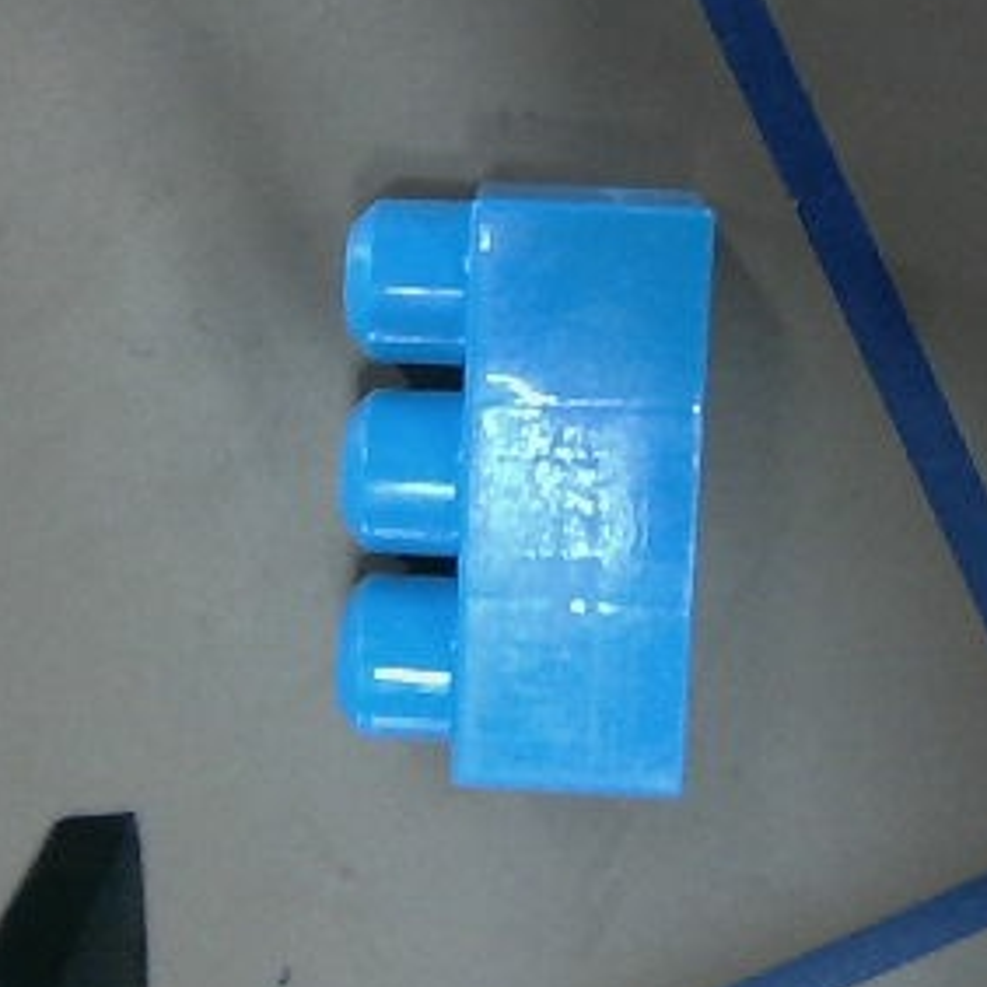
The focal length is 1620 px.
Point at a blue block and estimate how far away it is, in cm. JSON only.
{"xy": [551, 477], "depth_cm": 25.2}
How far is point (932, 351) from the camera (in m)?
0.281
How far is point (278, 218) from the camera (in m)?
0.279
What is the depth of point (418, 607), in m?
0.264
